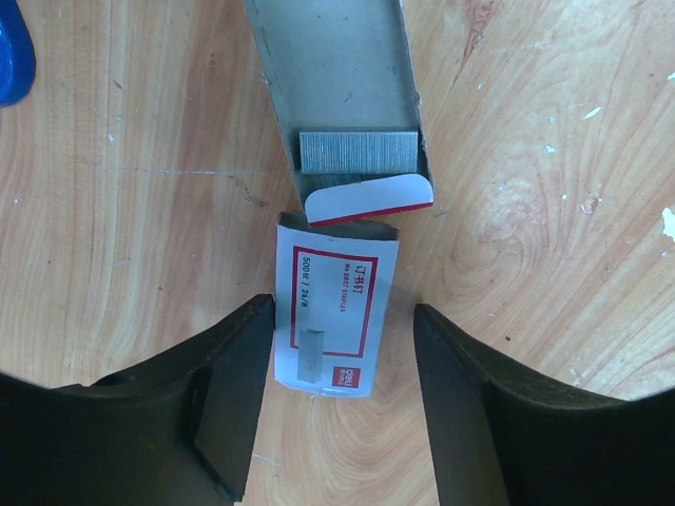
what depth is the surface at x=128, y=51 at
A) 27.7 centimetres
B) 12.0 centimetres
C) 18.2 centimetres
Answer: B) 12.0 centimetres
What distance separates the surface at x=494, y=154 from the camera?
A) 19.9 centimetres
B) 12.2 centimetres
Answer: B) 12.2 centimetres
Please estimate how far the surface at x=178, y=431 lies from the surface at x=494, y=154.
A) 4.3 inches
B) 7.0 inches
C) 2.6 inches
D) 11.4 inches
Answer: A) 4.3 inches
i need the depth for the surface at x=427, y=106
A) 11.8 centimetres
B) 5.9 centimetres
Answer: A) 11.8 centimetres
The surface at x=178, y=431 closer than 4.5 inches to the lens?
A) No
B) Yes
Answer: B) Yes
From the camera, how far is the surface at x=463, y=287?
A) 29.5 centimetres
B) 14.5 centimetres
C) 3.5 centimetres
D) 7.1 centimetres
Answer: B) 14.5 centimetres
